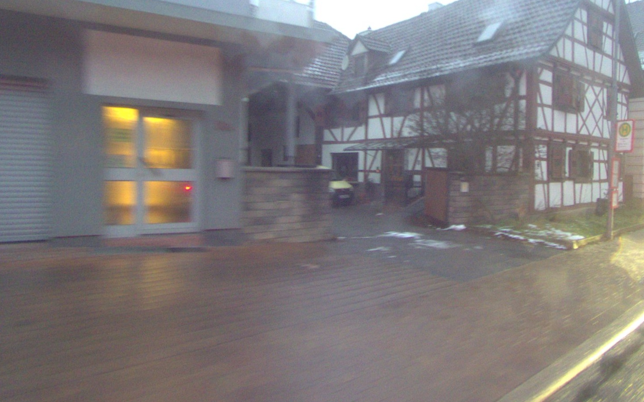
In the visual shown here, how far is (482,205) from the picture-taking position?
442 inches

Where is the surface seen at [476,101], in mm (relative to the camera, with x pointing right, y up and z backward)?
(4354, 2713, -12124)

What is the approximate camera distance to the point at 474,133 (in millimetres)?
11922

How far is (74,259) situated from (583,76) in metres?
15.7

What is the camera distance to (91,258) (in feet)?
19.8

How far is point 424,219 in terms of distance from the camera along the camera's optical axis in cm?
1352

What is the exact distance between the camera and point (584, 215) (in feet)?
44.4

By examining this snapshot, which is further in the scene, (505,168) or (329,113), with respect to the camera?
(329,113)

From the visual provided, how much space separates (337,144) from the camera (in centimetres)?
2030

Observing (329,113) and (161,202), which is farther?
(329,113)

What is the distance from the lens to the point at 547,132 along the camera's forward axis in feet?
42.8

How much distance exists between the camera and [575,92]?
43.8 feet

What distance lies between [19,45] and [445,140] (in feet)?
32.7

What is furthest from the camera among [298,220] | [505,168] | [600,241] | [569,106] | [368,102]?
[368,102]

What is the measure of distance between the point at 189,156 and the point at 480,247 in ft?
18.4

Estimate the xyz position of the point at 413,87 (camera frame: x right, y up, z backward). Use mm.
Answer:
(3448, 4118, -16255)

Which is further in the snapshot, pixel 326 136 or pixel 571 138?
pixel 326 136

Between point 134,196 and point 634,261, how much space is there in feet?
28.7

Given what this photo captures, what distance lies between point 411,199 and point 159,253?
1173 centimetres

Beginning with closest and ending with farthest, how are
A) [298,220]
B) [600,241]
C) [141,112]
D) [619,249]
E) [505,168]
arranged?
[141,112]
[298,220]
[619,249]
[600,241]
[505,168]

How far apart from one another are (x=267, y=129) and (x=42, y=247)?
19.8 m

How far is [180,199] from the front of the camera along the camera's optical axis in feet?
24.2

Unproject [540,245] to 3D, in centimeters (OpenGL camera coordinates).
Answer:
(455, -90, -905)
